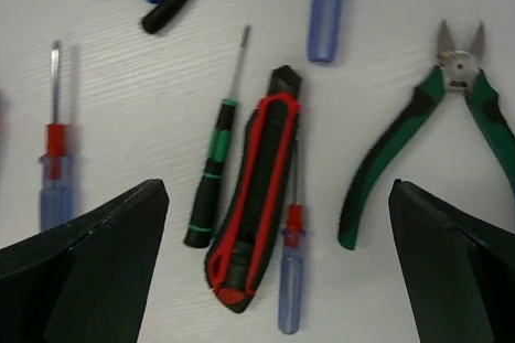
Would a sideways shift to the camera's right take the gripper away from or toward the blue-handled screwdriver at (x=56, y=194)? Away from.
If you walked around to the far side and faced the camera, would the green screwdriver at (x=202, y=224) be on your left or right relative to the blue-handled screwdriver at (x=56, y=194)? Left.
